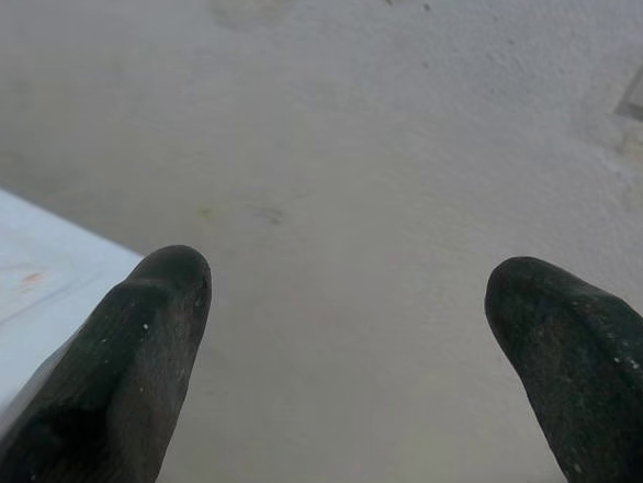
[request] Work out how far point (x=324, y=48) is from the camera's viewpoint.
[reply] 30.2 centimeters.
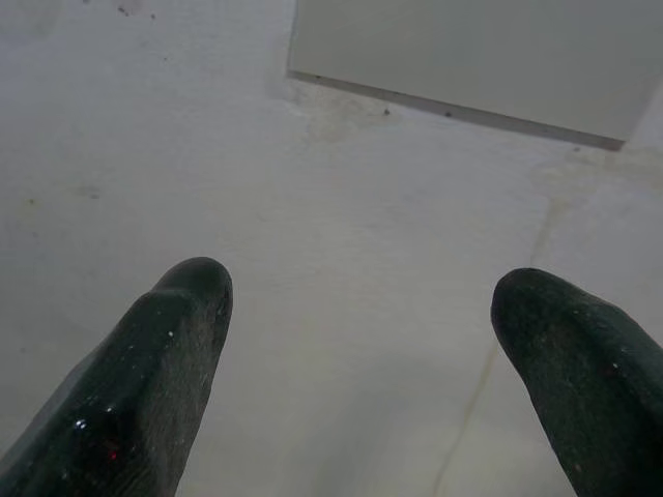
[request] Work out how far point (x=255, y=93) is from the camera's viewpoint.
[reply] 38.3 centimeters.
